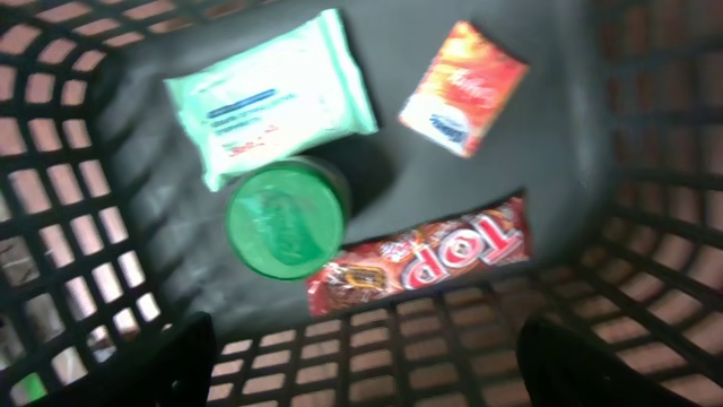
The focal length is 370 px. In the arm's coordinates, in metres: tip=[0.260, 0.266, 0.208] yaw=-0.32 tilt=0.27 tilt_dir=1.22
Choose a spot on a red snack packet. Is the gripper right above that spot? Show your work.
Red snack packet: pixel (400, 263)
Going straight down, the gripper lands at: (361, 202)
Gap right in the picture ≈ 0.029 m
Gap up in the picture ≈ -0.044 m
Picture right, in the arm's axes = (cos(yaw), sin(yaw)) = (cos(-0.32), sin(-0.32)) = (0.949, -0.315)
Picture up, in the arm's axes = (-sin(yaw), cos(yaw)) = (0.315, 0.949)
Move = gap right × picture right + gap up × picture up = 0.029 × (0.949, -0.315) + (-0.044) × (0.315, 0.949) = (0.014, -0.051) m
Goal = tip + move = (0.260, 0.266) + (0.014, -0.051) = (0.274, 0.215) m
Length of the move = √(0.014² + (-0.051)²) = 0.053 m
Lined up (within 0.02 m)? 0.053 ≥ 0.02, so no
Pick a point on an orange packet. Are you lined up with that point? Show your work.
Orange packet: pixel (472, 77)
Going straight down, the gripper lands at: (361, 202)
Gap right in the picture ≈ 0.077 m
Gap up in the picture ≈ 0.091 m
Picture right, in the arm's axes = (cos(yaw), sin(yaw)) = (cos(-0.32), sin(-0.32)) = (0.949, -0.315)
Picture up, in the arm's axes = (-sin(yaw), cos(yaw)) = (0.315, 0.949)
Move = gap right × picture right + gap up × picture up = 0.077 × (0.949, -0.315) + 0.091 × (0.315, 0.949) = (0.102, 0.062) m
Goal = tip + move = (0.260, 0.266) + (0.102, 0.062) = (0.362, 0.328) m
Length of the move = √(0.102² + 0.062²) = 0.119 m
Lined up (within 0.02 m)? 0.119 ≥ 0.02, so no
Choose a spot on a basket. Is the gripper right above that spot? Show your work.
Basket: pixel (119, 261)
Going straight down, the gripper lands at: (361, 202)
Gap right in the picture ≈ -0.176 m
Gap up in the picture ≈ -0.041 m
Picture right, in the arm's axes = (cos(yaw), sin(yaw)) = (cos(-0.32), sin(-0.32)) = (0.949, -0.315)
Picture up, in the arm's axes = (-sin(yaw), cos(yaw)) = (0.315, 0.949)
Move = gap right × picture right + gap up × picture up = -0.176 × (0.949, -0.315) + (-0.041) × (0.315, 0.949) = (-0.180, 0.017) m
Goal = tip + move = (0.260, 0.266) + (-0.180, 0.017) = (0.080, 0.283) m
Length of the move = √((-0.180)² + 0.017²) = 0.181 m
Lined up (within 0.02 m)? 0.181 ≥ 0.02, so no
